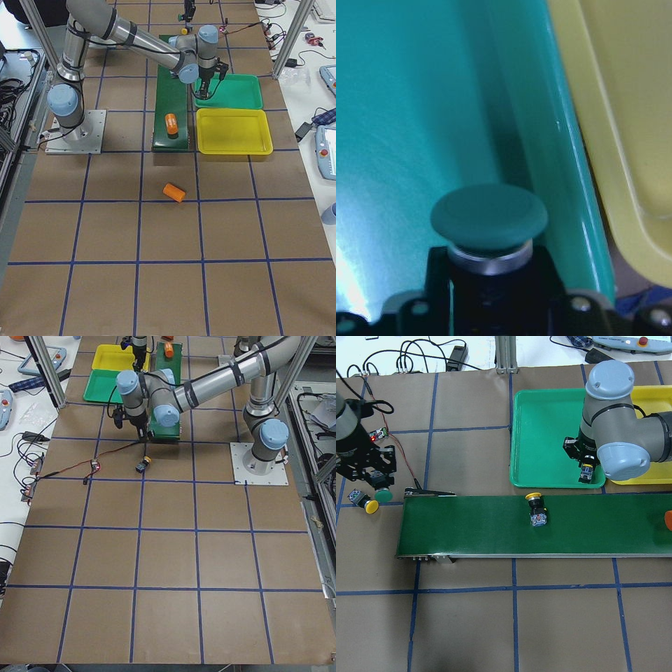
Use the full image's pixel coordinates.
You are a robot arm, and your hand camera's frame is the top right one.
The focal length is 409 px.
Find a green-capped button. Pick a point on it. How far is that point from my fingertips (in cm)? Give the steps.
Where the fingertips would meet: pixel (487, 272), depth ≈ 16.0 cm
Green-capped button: pixel (489, 218), depth ≈ 13.6 cm
Ahead = object depth - fingertip depth = 13.6 - 16.0 = -2.4 cm
Right of the fingertips ≈ -0.1 cm
Down from the fingertips ≈ -2.7 cm
Straight-line distance = √(ahead² + right² + down²) = √((-2.4)² + (-0.1)² + (-2.7)²) = 3.6 cm
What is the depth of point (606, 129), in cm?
17.2
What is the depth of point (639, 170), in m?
0.203
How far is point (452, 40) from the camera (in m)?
0.194
